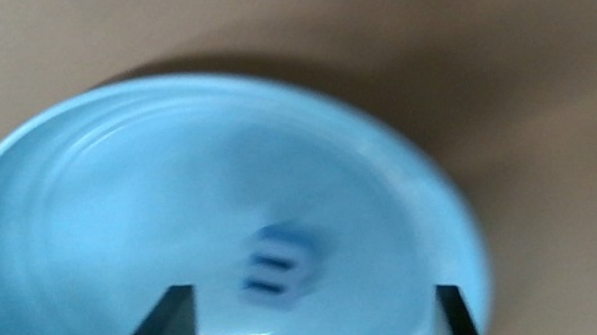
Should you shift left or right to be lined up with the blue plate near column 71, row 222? left
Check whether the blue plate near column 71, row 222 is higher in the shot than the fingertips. yes
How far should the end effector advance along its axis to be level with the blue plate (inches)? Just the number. 1.6
